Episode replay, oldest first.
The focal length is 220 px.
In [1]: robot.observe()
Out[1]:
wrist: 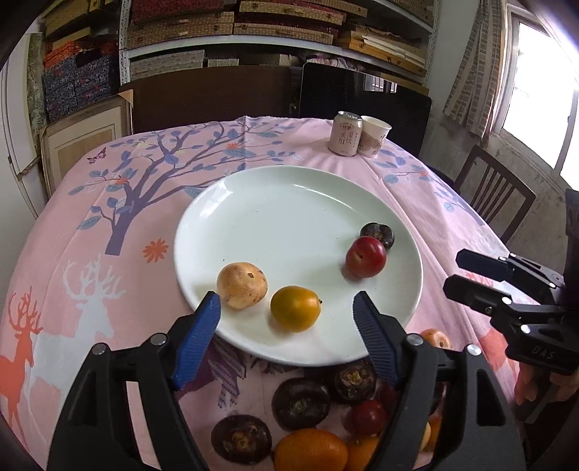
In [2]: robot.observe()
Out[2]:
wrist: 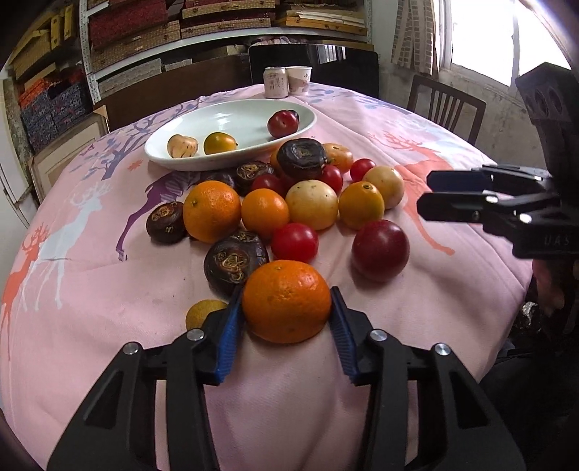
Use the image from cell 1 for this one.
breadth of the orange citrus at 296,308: 0.04 m
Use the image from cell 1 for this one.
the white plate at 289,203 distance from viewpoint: 0.29 m
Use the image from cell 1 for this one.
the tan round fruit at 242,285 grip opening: 0.04 m
